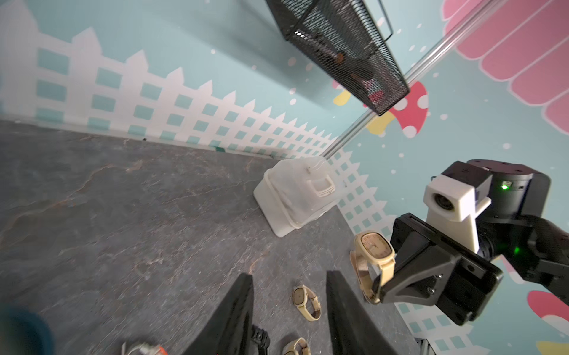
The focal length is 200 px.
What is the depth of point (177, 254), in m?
0.327
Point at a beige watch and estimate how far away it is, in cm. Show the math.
Pixel: (303, 292)
Edges: (296, 287), (319, 318)
Span in pixels = √((319 − 296)² + (318 − 287)²) = 39 px
Real span ≈ 8.5 cm
Depth = focal length × real span ÷ span in pixels = 200 × 8.5 ÷ 39 = 43.6 cm
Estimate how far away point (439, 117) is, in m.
0.706
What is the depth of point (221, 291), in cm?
33.9
